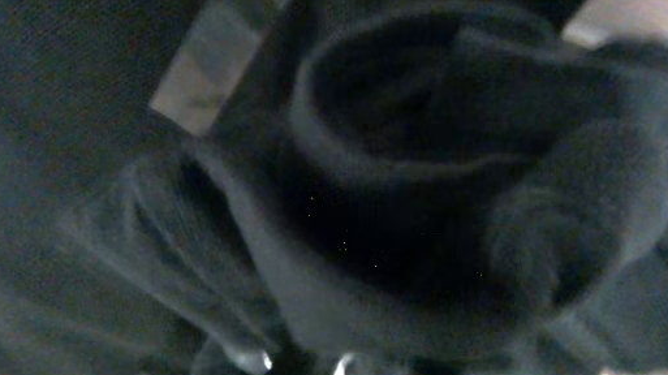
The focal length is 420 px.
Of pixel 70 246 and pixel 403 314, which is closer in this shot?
pixel 403 314

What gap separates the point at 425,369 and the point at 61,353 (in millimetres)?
104

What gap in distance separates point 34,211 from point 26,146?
16 mm

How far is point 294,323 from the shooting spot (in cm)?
7.8

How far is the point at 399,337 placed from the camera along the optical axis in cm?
7.0

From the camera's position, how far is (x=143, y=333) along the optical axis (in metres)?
0.11

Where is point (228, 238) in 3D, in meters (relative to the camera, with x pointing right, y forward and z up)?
(-0.020, 0.081, -0.010)

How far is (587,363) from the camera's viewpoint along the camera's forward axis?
0.09 metres

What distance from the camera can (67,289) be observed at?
106mm

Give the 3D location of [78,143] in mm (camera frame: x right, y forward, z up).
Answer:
(-55, 93, 9)

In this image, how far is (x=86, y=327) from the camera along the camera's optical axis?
11.1 cm

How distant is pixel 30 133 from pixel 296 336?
72 mm

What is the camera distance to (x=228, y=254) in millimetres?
80

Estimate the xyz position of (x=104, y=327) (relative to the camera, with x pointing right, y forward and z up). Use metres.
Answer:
(-0.059, 0.110, -0.036)

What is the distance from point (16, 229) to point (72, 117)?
0.03 m

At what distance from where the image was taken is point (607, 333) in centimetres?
8.4

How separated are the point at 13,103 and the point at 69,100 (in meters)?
0.01

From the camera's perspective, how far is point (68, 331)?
0.11 m

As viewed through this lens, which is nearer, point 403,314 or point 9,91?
point 403,314
